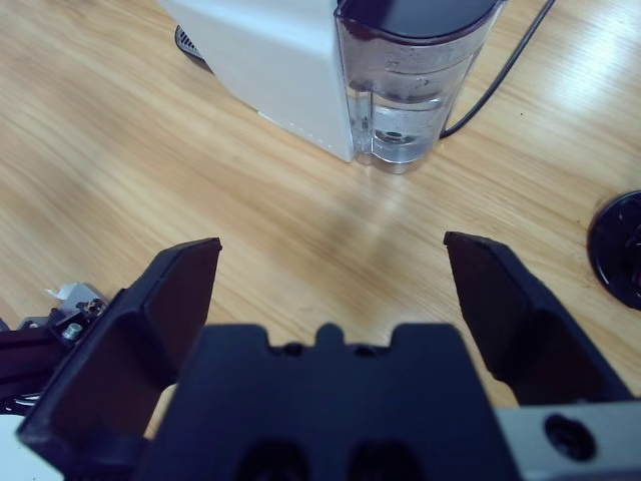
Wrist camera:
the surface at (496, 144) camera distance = 30 cm
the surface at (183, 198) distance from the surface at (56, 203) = 18 cm
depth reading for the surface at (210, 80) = 36 cm
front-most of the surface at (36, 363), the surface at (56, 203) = the surface at (36, 363)
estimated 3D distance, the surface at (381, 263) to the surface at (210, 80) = 30 cm
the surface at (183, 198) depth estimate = 34 cm
